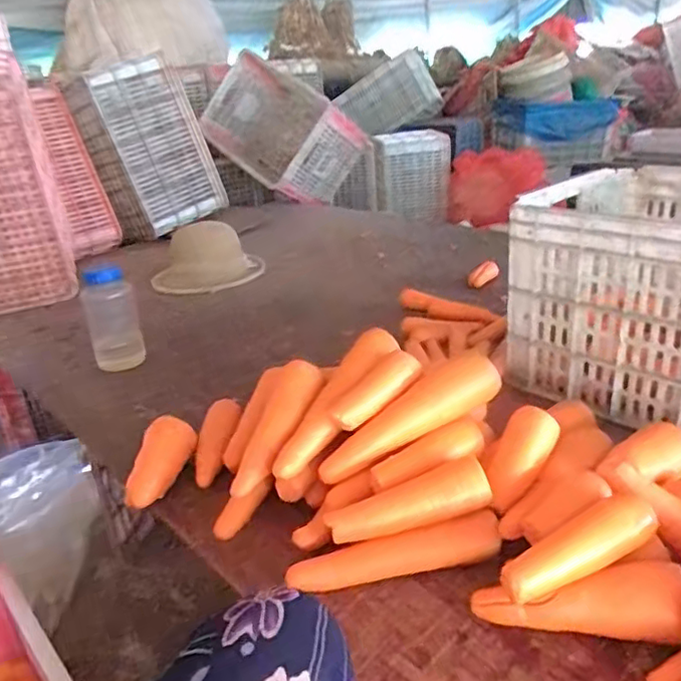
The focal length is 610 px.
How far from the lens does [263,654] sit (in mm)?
397

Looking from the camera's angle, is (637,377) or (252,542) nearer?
(252,542)

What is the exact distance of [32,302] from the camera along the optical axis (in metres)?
1.363

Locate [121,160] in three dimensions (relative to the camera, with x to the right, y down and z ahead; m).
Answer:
(-0.627, -0.515, 1.753)

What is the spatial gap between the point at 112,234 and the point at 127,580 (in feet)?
3.410

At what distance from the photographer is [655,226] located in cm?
67.8

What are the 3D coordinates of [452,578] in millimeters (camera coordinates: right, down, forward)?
(105, 222, 574)

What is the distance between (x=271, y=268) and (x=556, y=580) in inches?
44.45

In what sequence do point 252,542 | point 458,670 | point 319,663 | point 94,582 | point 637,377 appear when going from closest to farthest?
point 319,663
point 458,670
point 252,542
point 637,377
point 94,582

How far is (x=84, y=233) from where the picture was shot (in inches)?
67.69

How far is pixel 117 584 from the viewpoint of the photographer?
1.028 metres

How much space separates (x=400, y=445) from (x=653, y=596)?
25.8 cm

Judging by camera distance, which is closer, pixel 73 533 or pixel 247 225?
pixel 73 533

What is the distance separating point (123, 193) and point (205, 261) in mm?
515

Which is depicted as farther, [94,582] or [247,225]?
[247,225]

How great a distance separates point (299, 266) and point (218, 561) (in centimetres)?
98.9

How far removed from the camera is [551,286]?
0.788 metres

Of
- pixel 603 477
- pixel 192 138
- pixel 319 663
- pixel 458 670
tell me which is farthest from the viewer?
pixel 192 138

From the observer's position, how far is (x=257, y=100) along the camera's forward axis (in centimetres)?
228.4

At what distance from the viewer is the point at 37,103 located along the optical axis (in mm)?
1546

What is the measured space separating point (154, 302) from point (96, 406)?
433 millimetres

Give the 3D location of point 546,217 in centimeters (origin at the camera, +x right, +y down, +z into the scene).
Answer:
(25.5, -15.2, 75.7)

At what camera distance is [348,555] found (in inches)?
22.81
